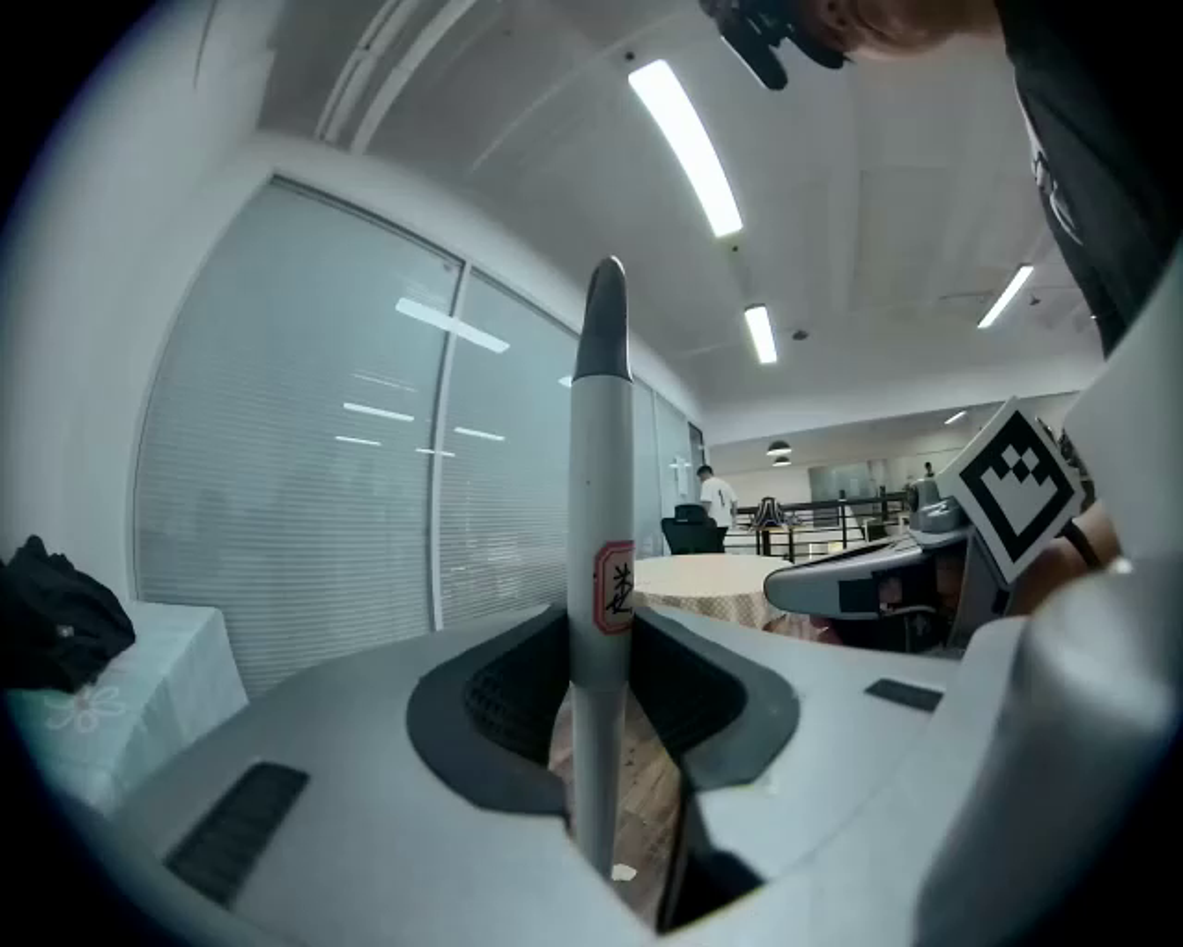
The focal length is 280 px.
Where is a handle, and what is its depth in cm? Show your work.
Location: (599, 539)
Endpoints: (568, 567), (633, 568)
Size in the image = √((633 - 568)² + (568 - 567)²) = 65 px
True size ≈ 2.2 cm
Distance from the camera = focal length × true size / size in the image = 280 × 2.2 / 65 = 9.5 cm
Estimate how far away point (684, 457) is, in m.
3.412
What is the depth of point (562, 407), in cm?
172.3
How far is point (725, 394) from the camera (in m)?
4.201
